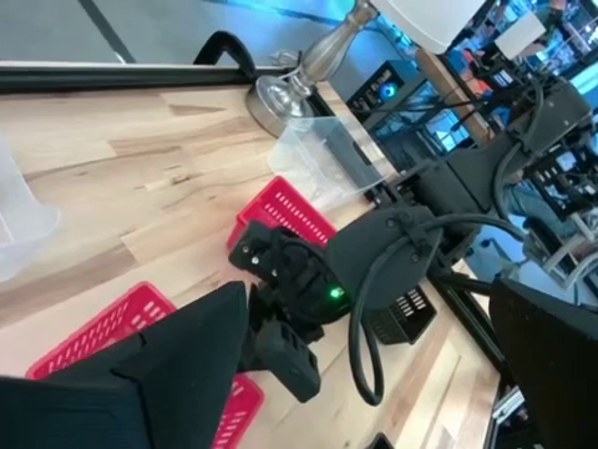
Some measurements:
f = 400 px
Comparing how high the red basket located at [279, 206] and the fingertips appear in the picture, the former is higher.
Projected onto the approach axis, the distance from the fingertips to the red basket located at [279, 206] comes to 40.4 cm.
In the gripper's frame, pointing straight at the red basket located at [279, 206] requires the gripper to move down.
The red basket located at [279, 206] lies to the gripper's left.
